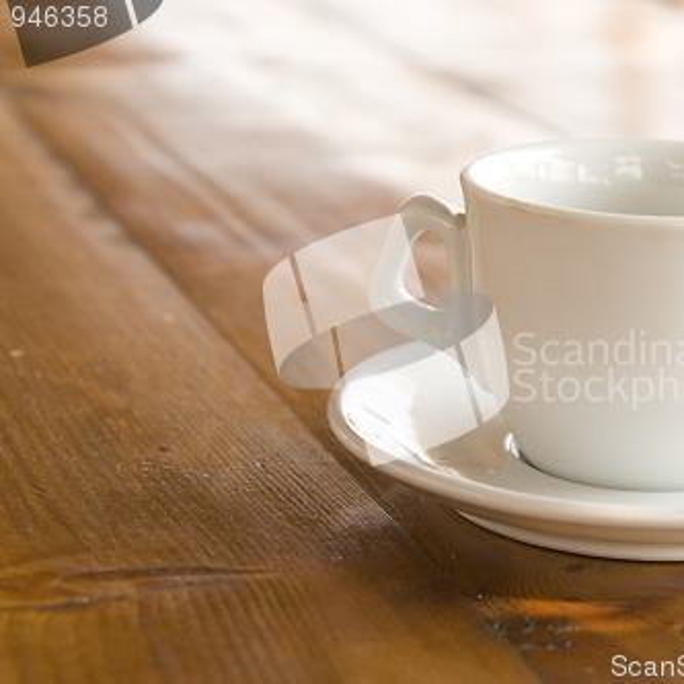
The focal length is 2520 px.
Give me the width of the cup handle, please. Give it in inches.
0.9 in
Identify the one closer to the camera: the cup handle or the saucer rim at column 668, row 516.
The saucer rim
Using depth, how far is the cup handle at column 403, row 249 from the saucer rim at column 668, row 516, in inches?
5.0 in
